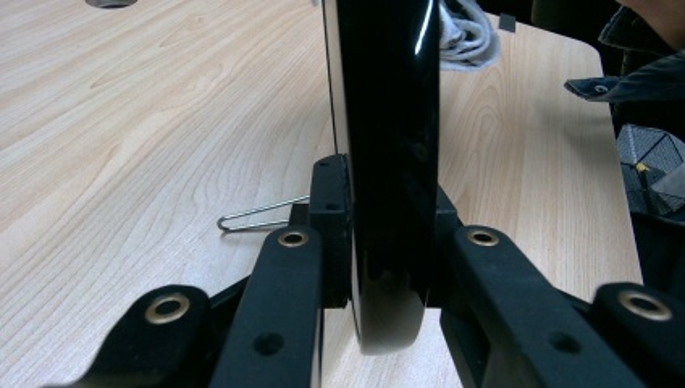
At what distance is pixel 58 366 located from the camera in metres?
0.15

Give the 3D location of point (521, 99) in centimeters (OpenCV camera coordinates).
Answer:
(17.5, -9.1, 33.9)

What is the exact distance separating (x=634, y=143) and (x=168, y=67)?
168.7 centimetres

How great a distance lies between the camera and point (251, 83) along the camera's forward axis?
29.9 centimetres

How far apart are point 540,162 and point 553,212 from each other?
52mm

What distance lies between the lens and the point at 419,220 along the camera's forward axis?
0.07 metres

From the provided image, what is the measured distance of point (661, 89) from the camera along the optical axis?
23.4 cm

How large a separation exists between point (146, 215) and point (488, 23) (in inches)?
8.56

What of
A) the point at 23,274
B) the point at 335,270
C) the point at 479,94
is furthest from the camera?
the point at 479,94

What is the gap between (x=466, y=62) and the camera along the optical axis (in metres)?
0.18

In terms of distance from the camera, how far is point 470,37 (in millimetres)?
180

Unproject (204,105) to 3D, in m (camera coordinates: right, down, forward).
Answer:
(-0.107, -0.069, 0.273)

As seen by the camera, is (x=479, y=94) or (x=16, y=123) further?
(x=479, y=94)

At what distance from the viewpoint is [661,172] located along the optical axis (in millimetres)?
1190

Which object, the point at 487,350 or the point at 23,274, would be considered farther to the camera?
the point at 23,274

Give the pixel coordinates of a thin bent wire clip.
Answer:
[259, 215]

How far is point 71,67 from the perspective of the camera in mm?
282

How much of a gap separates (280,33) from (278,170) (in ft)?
0.63
